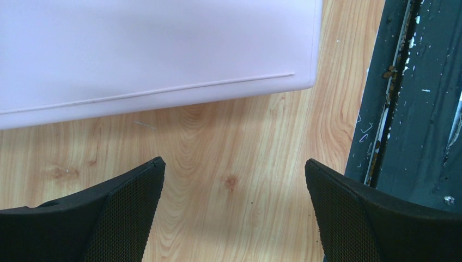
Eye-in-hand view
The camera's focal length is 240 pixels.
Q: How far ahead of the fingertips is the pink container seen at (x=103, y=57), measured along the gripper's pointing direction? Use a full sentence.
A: Moving straight along its axis, the tool tip reaches the level of the pink container after 48 millimeters.
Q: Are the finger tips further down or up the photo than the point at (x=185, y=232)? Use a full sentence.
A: In the photo, the finger tips appear further up.
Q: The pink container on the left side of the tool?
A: Yes.
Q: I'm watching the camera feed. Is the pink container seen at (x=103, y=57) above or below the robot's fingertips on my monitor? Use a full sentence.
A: The pink container seen at (x=103, y=57) appears above the robot's fingertips in the 2D image.
